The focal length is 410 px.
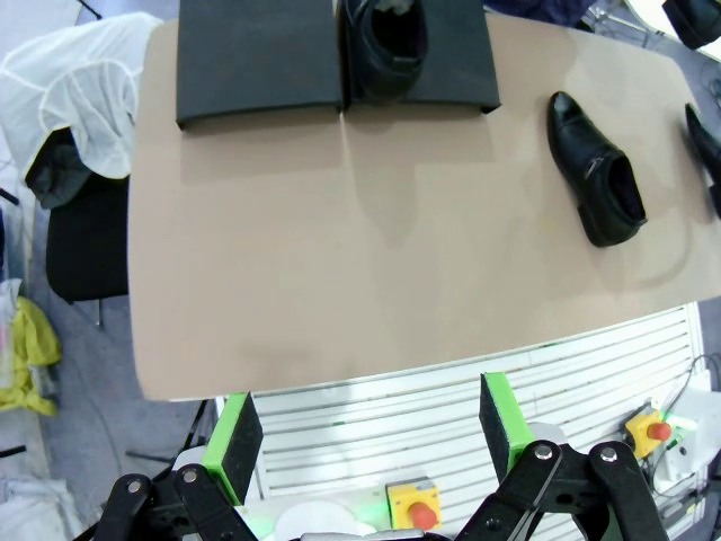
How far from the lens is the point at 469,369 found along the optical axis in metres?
0.658

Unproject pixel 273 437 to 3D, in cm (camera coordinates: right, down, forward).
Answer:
(-14.4, 24.9, 59.5)

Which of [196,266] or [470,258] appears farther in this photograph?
[470,258]

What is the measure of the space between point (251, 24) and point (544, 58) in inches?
20.45

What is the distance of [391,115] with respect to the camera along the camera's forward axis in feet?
1.842

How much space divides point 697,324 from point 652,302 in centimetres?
36.4

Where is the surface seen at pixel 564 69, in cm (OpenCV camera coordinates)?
(37.5, -39.2, 63.7)

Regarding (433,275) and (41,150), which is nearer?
(433,275)

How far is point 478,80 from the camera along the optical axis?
517 millimetres

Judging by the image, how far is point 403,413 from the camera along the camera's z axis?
631 mm

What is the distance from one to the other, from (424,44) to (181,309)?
43.0 centimetres

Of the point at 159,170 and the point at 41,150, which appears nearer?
the point at 159,170

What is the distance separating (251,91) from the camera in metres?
0.464

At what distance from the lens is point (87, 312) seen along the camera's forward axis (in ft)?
4.075

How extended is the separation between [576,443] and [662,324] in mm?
343

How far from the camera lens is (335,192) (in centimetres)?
53.0

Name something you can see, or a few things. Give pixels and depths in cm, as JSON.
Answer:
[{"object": "table", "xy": [339, 259], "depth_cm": 51.6}]

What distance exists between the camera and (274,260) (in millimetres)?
504
